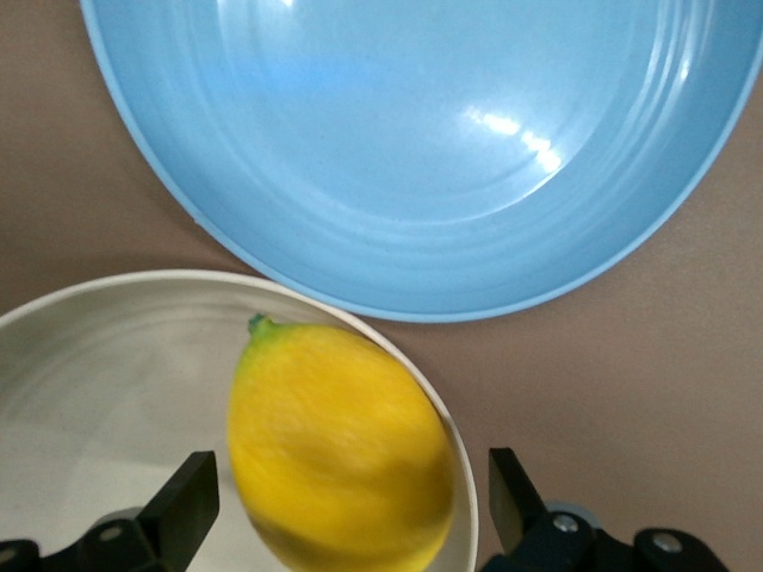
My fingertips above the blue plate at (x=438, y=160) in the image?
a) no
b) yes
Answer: a) no
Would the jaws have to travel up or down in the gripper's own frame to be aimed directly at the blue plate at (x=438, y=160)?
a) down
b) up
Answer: b) up
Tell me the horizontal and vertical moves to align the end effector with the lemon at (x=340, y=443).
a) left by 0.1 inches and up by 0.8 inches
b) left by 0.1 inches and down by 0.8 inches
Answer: a) left by 0.1 inches and up by 0.8 inches
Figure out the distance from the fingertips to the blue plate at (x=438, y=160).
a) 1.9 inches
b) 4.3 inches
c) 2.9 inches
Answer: b) 4.3 inches
